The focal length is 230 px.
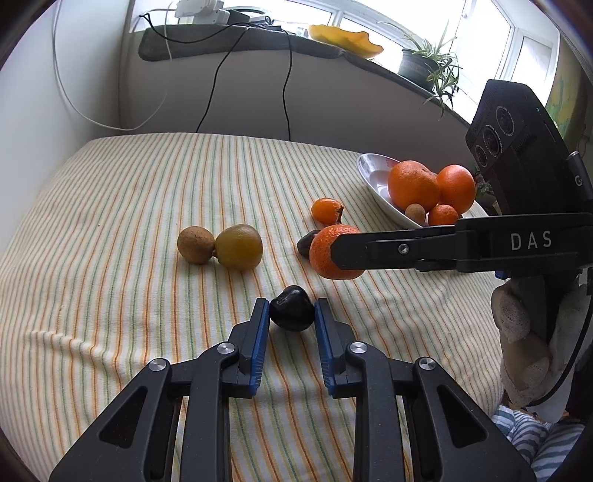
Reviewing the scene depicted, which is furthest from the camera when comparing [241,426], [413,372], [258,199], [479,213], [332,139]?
[332,139]

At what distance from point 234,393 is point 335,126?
570mm

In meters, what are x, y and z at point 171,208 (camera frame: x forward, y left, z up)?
(0.180, 0.106, 0.034)

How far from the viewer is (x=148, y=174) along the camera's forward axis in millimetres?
203

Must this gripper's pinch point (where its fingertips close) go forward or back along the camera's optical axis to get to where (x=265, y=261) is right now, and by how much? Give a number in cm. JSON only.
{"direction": "forward", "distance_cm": 3.7}

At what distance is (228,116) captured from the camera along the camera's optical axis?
0.421 m

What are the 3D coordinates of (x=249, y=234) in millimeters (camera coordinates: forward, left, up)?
(146, 27, 8)

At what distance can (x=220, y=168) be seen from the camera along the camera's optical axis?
0.237 meters

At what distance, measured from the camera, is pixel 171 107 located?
1.197 feet

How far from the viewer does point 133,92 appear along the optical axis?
310mm

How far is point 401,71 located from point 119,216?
776mm

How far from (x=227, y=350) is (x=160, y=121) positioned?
0.504 m

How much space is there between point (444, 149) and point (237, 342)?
85.0 cm

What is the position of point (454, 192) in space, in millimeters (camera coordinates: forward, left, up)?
(233, -208, 68)

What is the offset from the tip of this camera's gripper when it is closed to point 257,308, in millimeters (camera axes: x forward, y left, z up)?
(-20, 17, 4)

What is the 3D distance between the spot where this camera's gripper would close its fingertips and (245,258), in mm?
42

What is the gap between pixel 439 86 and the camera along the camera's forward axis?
1.208 feet

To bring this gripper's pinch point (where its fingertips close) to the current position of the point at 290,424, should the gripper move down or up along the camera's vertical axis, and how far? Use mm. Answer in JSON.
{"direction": "down", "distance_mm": 59}

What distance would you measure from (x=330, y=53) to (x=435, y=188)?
0.373 meters

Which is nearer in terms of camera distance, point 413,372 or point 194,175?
point 413,372

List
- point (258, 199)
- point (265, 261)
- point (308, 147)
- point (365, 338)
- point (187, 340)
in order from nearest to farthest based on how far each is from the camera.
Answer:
1. point (187, 340)
2. point (365, 338)
3. point (265, 261)
4. point (258, 199)
5. point (308, 147)

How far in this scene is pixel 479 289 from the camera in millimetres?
208

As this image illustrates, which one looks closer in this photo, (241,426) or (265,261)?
(241,426)

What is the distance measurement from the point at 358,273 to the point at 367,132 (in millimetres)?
529

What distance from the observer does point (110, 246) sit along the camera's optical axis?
13.6 centimetres

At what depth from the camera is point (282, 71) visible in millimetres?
370

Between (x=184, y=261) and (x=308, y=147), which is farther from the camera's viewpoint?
(x=308, y=147)
